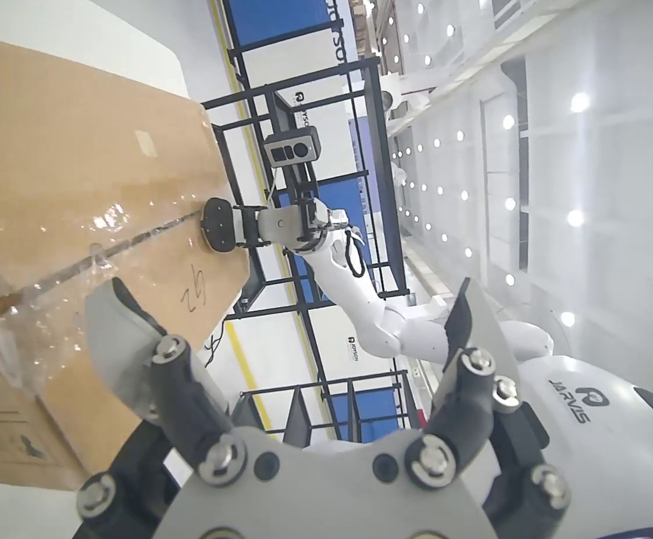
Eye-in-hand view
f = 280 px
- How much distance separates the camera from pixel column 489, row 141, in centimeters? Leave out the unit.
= 511.4
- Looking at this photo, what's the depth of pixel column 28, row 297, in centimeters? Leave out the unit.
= 12.1
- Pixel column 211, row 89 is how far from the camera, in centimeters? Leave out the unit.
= 210.9
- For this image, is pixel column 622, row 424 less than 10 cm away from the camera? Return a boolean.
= false
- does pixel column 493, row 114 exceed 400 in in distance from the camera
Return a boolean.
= false
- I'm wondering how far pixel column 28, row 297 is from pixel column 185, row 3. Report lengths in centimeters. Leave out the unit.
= 272.6
